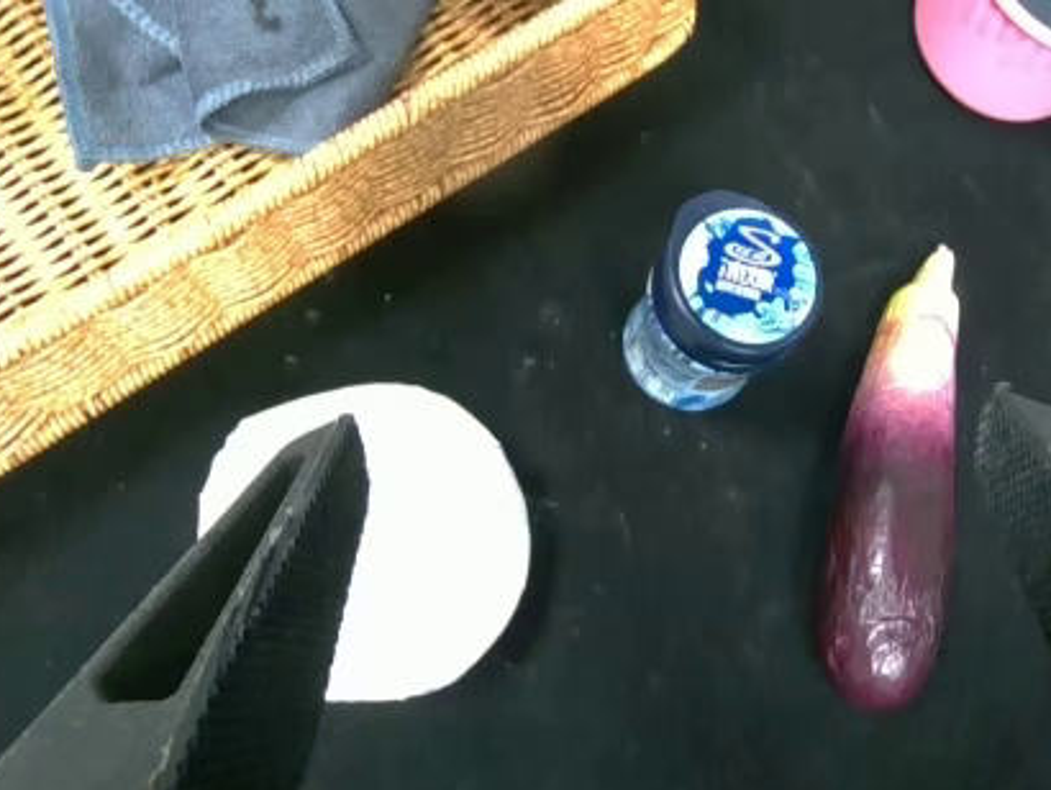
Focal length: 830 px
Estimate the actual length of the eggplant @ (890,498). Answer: 16.3 cm
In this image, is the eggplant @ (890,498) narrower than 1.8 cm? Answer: no
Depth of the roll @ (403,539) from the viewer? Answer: 26.6 cm
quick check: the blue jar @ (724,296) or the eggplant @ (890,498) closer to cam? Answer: the blue jar
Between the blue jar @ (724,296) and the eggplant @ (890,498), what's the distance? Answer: 9.4 cm
